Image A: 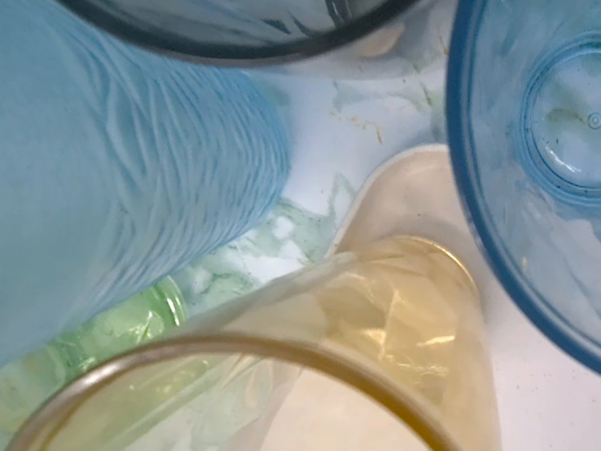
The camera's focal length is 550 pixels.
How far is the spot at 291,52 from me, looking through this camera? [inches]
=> Approximately 3.1 inches.
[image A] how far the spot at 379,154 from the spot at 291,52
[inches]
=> Roughly 5.6 inches.
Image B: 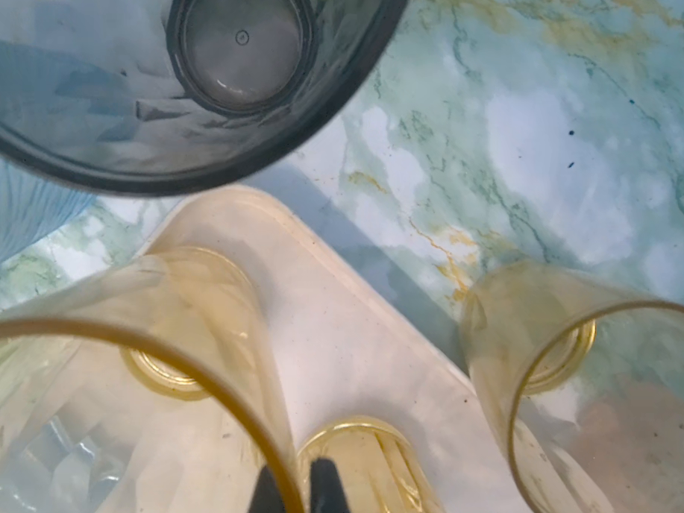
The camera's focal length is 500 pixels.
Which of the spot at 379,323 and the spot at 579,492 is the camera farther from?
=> That would be the spot at 379,323.
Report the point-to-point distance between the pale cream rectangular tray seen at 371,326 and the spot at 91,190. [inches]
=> I get 6.6 inches.
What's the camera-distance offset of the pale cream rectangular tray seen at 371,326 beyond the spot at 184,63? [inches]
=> Depth difference is 1.3 inches.
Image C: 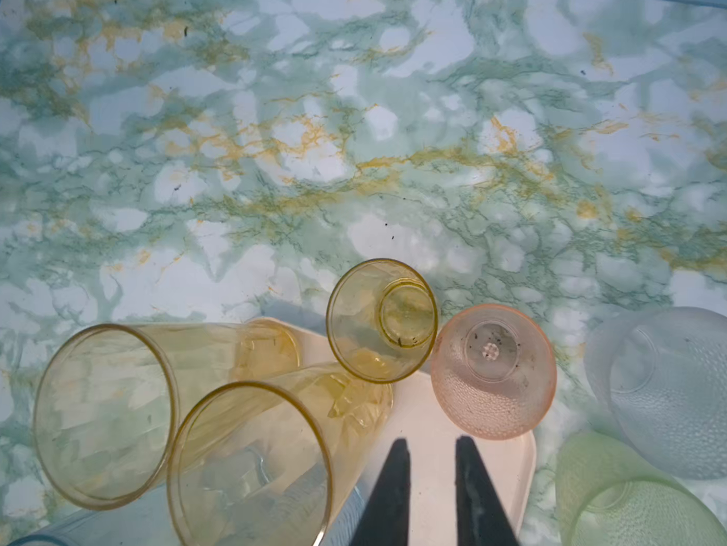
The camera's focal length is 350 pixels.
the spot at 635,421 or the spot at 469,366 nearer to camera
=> Should be the spot at 635,421.
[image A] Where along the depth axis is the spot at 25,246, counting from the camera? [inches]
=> Its depth is about 4.2 inches.
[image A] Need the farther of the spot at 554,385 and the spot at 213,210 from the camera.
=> The farther one is the spot at 554,385.
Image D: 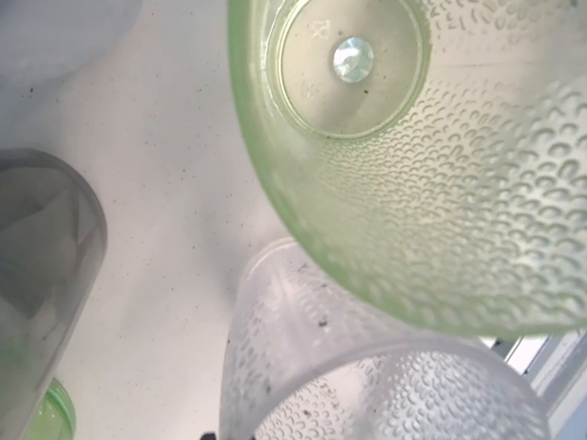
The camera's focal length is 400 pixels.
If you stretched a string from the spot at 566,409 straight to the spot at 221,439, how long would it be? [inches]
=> I get 7.1 inches.
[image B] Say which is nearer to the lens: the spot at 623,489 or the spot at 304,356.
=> That's the spot at 623,489.
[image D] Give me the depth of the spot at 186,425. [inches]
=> It's about 7.0 inches away.
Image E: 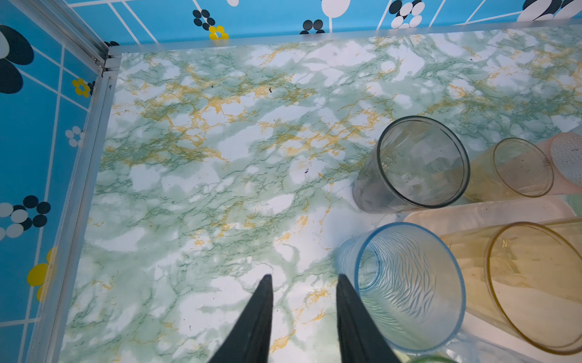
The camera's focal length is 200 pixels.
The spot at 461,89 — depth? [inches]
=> I'd estimate 14.9 inches.
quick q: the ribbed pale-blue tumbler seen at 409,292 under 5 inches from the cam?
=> no
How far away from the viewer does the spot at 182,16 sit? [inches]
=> The camera is 15.0 inches from the spot at 182,16.
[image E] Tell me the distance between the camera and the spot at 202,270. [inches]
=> The camera is 10.9 inches from the spot at 202,270.
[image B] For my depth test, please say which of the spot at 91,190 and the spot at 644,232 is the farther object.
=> The spot at 644,232 is the farther one.
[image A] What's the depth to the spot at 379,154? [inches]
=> Approximately 8.6 inches.
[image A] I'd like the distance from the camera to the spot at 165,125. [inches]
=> It's about 5.8 inches away.
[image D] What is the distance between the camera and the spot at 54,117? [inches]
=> I'd estimate 5.2 inches.
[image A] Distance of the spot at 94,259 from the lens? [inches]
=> Roughly 5.0 inches from the viewpoint.
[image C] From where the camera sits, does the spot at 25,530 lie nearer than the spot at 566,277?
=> no
